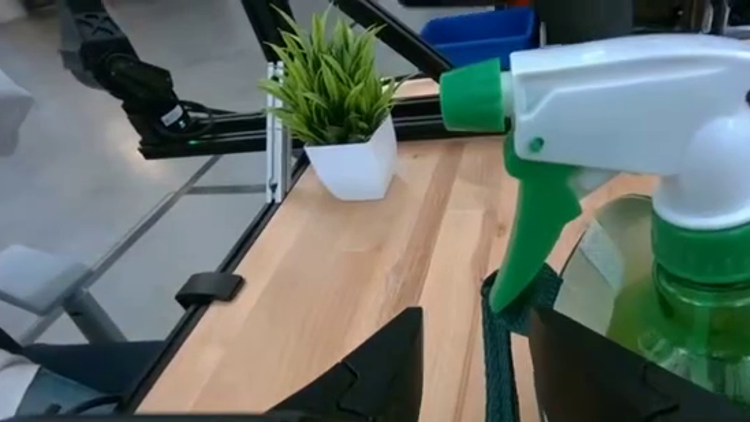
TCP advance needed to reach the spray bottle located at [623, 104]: 7 millimeters
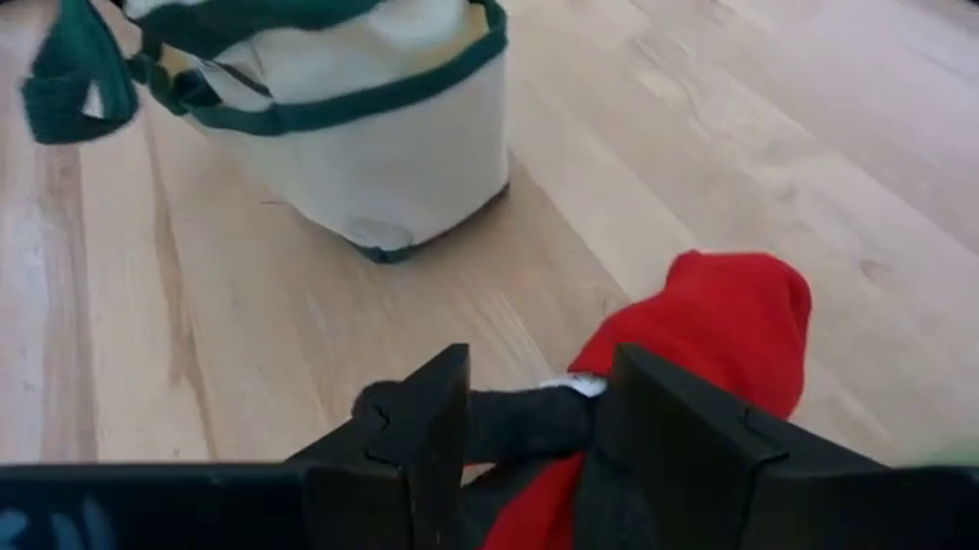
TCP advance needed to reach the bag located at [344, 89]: 58 millimeters
